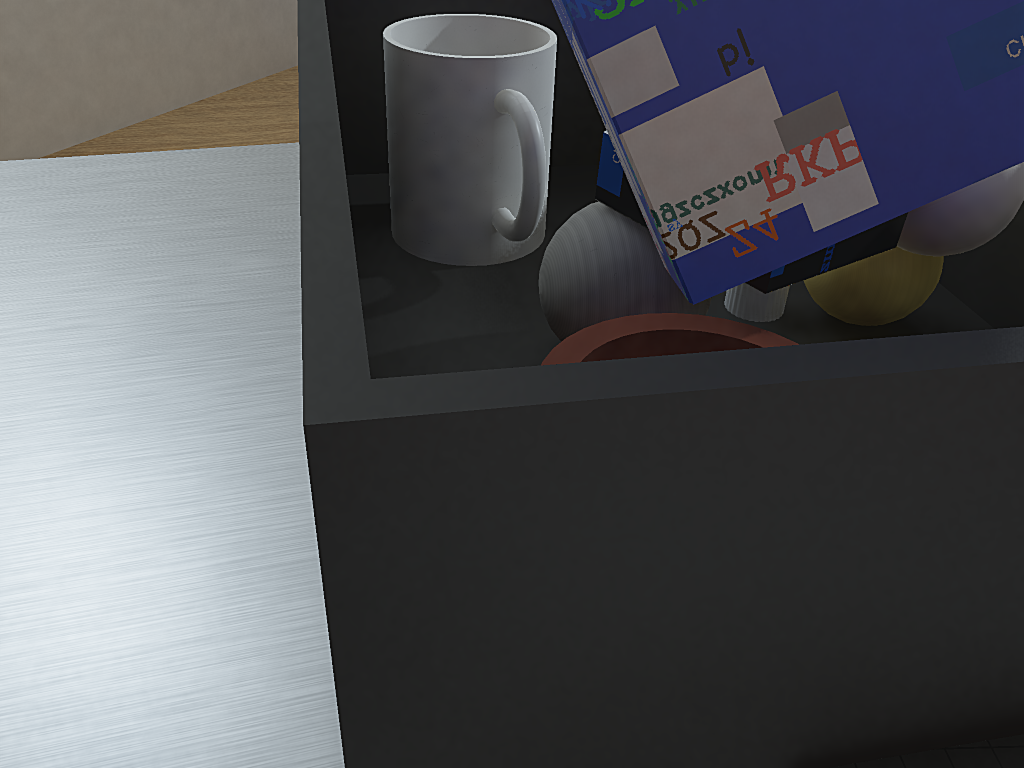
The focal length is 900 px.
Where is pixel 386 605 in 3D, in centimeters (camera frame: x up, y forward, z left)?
(-3.9, 15.9, 2.2)

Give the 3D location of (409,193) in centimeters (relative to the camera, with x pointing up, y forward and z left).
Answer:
(8.9, 41.9, 4.8)

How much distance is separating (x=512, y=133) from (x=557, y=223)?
0.082m

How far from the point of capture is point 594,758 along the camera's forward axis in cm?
20.0

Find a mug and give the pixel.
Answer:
(469,135)

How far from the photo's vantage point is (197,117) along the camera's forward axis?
10.559 feet

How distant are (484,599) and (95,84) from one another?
3.273 meters

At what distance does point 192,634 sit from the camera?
9.85 inches

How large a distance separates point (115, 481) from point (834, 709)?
23.1 cm

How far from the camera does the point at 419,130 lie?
398mm

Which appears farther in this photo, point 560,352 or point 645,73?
point 560,352

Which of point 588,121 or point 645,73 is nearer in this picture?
point 645,73

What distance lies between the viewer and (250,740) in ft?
0.736

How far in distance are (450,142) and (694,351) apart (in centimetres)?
16.1

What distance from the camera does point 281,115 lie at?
3.268 meters

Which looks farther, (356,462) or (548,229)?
(548,229)

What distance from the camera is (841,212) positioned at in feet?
0.662

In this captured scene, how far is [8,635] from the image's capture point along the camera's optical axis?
9.75 inches
